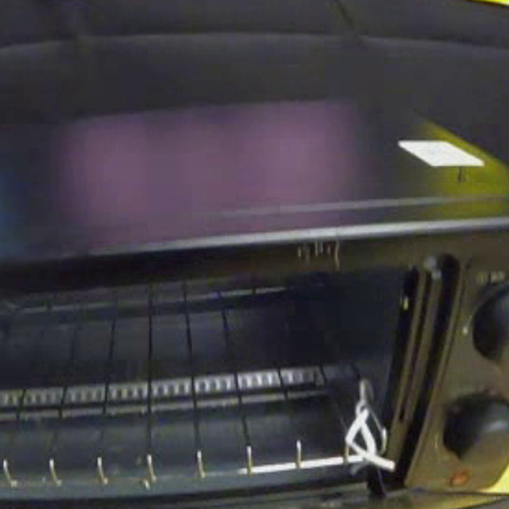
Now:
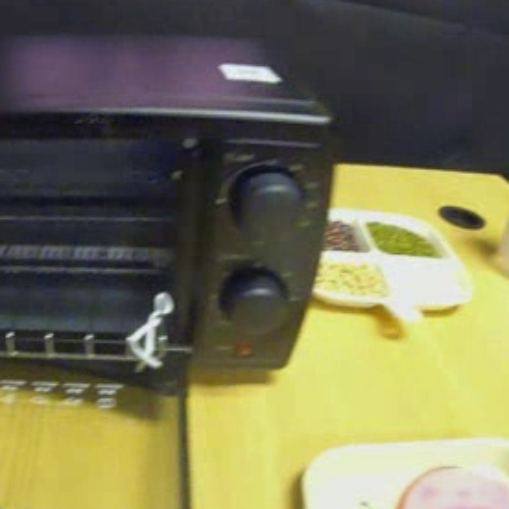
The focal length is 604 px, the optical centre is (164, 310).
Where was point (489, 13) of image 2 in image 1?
out of view
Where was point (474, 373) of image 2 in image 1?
out of view
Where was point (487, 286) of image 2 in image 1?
out of view
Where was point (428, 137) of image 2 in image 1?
out of view
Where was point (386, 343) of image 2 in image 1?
out of view
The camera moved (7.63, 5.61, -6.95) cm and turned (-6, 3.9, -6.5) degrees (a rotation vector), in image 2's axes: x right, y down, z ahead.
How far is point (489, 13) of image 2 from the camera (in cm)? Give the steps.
Match in image 1: out of view, so can't triangulate
Depth ≈ 72.6 cm
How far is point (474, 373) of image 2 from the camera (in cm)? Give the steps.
Match in image 1: out of view, so can't triangulate
Depth ≈ 39.5 cm
